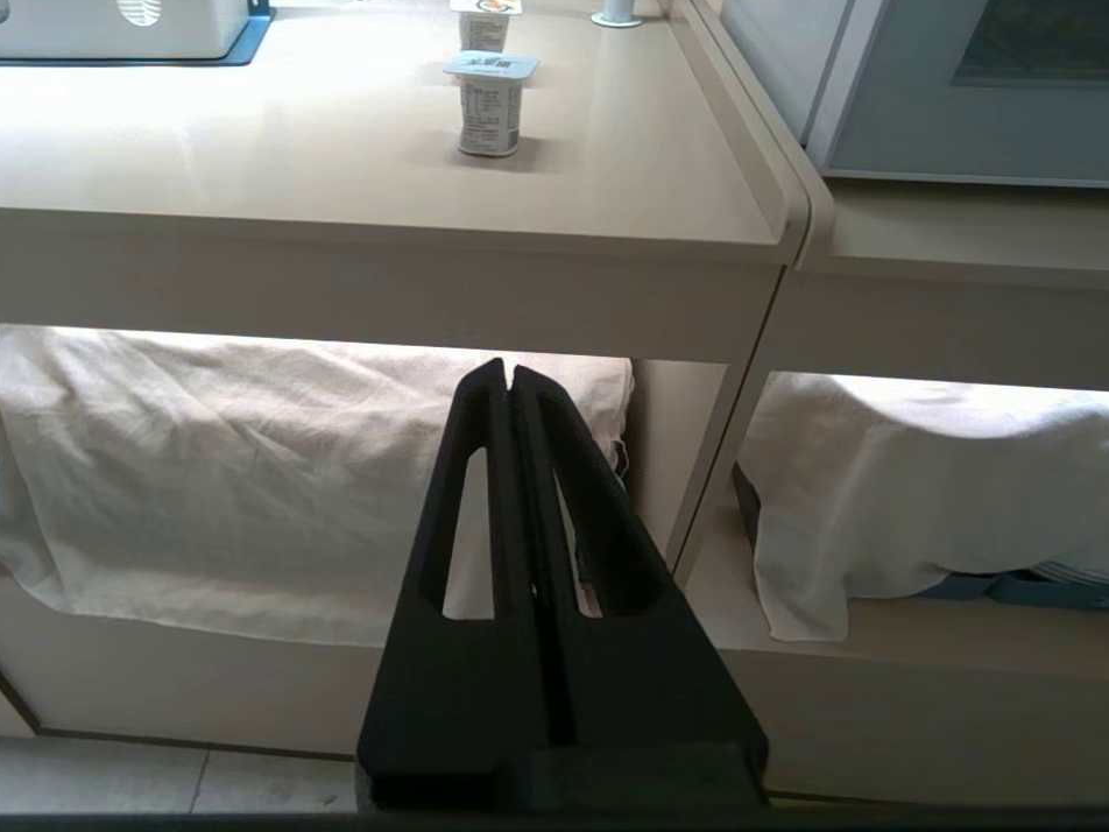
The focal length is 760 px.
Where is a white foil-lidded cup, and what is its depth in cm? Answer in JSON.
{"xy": [492, 72], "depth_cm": 53.3}
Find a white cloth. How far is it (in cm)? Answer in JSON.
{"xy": [212, 460], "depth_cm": 83.0}
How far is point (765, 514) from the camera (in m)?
0.879
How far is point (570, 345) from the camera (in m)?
0.549
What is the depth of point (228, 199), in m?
0.514
